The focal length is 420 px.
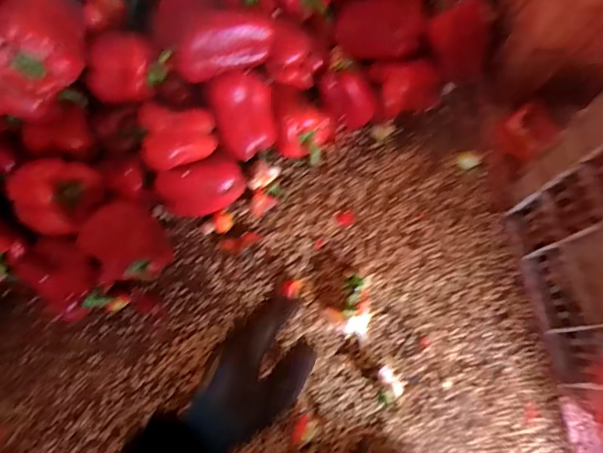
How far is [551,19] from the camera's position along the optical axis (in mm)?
537

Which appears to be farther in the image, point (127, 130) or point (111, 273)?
point (127, 130)

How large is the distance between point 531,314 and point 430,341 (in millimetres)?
141

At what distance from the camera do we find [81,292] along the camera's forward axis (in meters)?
0.532

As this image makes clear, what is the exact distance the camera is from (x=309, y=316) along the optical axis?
57.4 cm

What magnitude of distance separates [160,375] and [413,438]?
341mm

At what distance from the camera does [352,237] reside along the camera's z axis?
60.1 centimetres

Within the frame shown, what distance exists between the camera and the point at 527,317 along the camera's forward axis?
0.565 meters

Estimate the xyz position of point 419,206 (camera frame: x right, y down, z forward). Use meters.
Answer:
(0.173, -0.029, 0.608)

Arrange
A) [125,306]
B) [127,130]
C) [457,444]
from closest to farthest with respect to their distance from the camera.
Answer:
[457,444], [125,306], [127,130]

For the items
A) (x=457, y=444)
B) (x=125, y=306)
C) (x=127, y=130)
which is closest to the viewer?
(x=457, y=444)

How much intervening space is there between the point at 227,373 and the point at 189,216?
285 mm

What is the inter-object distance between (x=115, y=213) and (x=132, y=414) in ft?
0.873

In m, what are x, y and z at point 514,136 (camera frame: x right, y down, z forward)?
(0.304, -0.128, 0.594)

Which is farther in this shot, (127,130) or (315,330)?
(127,130)

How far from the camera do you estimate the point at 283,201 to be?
24.18 inches

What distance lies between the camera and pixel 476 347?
0.560 m

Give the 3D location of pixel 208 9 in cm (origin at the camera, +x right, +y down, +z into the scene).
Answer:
(-13.2, -30.8, 59.1)

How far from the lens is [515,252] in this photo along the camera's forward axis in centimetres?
57.6

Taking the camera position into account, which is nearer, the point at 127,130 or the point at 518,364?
the point at 518,364

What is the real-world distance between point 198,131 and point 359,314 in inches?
12.63

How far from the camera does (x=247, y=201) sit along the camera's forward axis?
0.611 metres

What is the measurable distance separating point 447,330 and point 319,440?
22.1 centimetres
